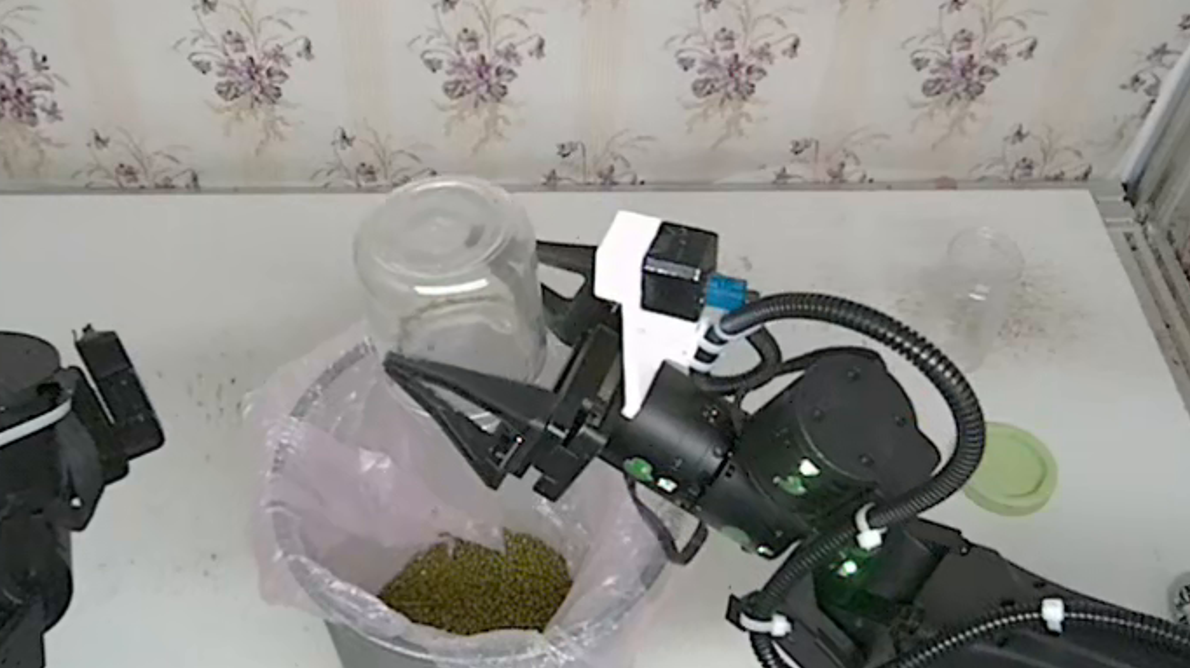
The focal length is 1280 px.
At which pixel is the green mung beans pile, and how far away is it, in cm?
(508, 581), 92.5 cm
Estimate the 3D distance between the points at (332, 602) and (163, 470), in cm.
11.2
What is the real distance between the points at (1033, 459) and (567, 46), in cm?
53.5
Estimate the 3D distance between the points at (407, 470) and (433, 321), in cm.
22.1
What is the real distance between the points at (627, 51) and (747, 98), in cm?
13.3
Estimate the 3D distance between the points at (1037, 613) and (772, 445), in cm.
12.6
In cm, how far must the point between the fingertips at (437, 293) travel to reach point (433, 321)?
4.3
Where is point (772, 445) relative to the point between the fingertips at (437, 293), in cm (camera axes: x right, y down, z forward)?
14.7, 6.6, -6.6
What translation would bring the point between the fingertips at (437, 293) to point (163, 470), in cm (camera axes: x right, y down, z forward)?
-14.5, 9.1, 5.0
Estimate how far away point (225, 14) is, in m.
1.12
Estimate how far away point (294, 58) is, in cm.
116.2
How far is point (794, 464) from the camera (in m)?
0.54
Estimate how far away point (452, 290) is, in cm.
55.2
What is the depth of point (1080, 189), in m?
1.27
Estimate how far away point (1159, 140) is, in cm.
123.1
